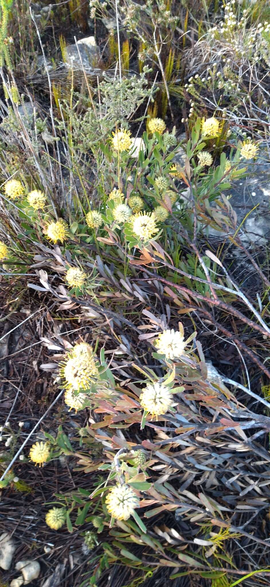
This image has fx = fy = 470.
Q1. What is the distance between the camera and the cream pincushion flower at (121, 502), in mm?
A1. 560

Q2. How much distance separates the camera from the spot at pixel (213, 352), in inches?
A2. 32.5

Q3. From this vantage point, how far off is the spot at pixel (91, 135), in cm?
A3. 82.6

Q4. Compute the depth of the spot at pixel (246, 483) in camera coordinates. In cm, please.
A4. 72.9

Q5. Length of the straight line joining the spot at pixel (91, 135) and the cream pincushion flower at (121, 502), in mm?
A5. 593

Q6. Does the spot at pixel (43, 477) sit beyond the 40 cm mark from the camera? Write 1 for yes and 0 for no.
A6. 1

